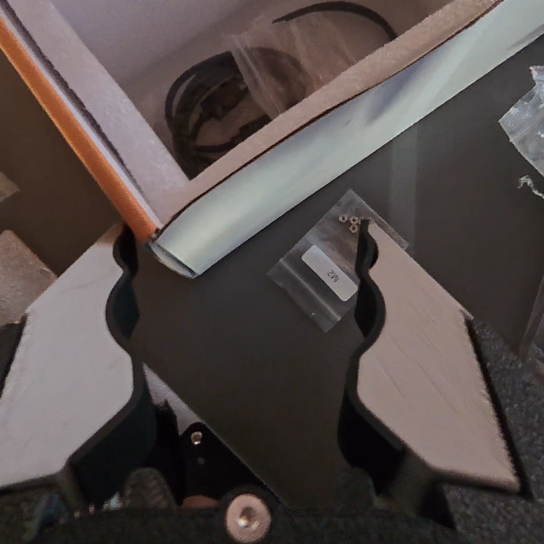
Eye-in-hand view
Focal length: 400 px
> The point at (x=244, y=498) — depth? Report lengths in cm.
5.9 cm
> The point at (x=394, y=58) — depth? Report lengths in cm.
12.4 cm
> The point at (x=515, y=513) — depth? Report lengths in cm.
5.9 cm
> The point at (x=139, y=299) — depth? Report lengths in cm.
19.6 cm
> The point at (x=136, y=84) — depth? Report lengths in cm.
19.5 cm
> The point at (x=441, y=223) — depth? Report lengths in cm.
20.4 cm
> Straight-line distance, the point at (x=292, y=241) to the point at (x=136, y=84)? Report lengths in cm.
11.1 cm
